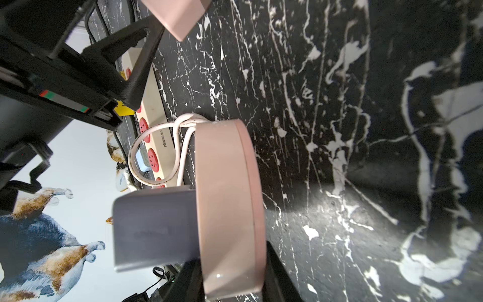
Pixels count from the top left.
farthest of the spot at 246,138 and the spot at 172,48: spot at 172,48
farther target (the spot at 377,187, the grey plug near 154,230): spot at 377,187
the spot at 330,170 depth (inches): 4.2
